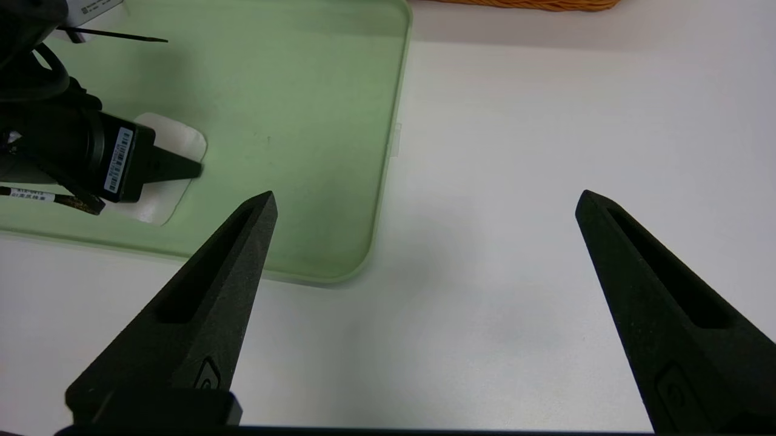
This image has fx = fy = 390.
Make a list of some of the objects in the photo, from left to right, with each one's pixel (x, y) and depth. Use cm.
- white rectangular object: [157, 202]; 31.9 cm
- green tray: [296, 100]; 34.7 cm

